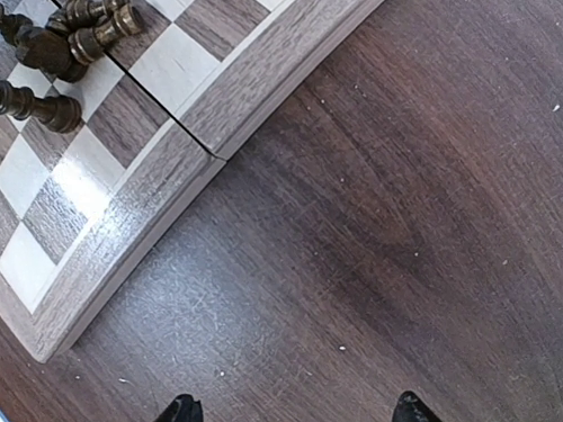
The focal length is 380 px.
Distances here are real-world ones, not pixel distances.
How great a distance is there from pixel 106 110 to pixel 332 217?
11.0 centimetres

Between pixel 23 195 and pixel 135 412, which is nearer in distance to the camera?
pixel 23 195

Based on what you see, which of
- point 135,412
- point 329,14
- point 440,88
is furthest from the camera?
point 135,412

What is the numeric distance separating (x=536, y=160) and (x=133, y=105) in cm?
18.7

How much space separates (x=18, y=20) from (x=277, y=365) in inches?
8.39

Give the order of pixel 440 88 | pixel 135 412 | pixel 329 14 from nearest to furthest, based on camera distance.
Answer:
pixel 329 14 → pixel 440 88 → pixel 135 412

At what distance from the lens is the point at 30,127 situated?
0.506 feet

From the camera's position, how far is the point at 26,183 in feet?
0.511

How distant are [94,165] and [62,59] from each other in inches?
1.90

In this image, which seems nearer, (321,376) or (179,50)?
(179,50)

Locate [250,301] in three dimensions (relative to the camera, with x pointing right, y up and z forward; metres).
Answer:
(-0.014, -0.041, 0.173)

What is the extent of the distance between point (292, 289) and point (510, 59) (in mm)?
156

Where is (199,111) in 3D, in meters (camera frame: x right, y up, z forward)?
(-0.032, 0.039, 0.145)

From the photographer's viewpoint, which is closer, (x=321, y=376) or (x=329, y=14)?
(x=329, y=14)

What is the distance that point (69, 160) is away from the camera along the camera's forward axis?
152mm

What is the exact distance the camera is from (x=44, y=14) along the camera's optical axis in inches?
5.96

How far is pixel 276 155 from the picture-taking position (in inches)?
6.65

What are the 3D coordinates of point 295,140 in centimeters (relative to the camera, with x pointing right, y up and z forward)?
(0.6, 3.1, 16.8)

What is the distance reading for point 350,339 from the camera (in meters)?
0.169

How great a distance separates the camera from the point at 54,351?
161mm

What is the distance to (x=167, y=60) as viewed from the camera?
0.478 ft

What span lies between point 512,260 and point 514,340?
0.138ft

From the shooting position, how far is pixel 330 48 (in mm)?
158
